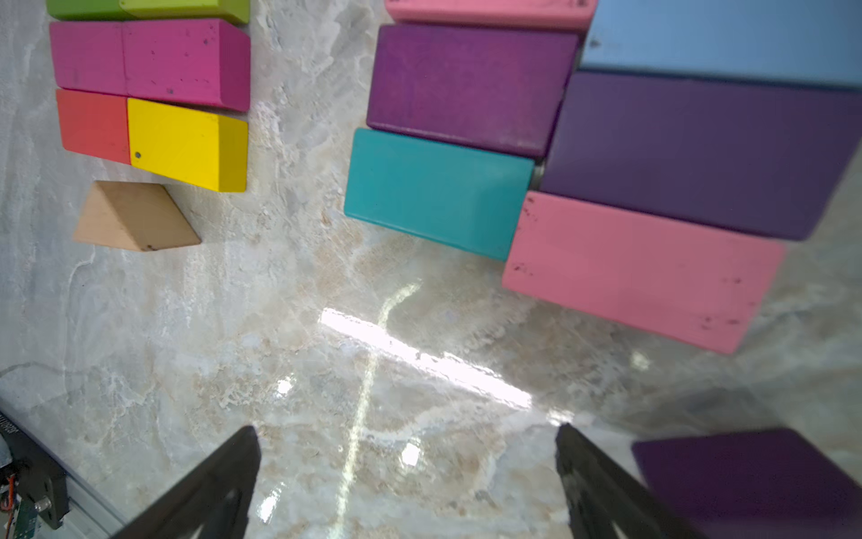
* **the purple wedge at 746,481 L/R:** Right
* **the purple wedge at 746,481 depth estimate:** 3.2 in
